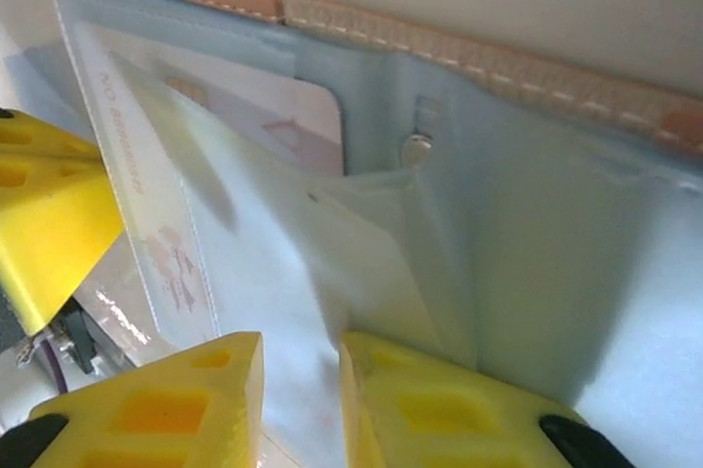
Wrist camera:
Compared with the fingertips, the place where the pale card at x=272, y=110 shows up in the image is higher.
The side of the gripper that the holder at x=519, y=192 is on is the right.
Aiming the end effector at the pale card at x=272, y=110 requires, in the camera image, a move up.
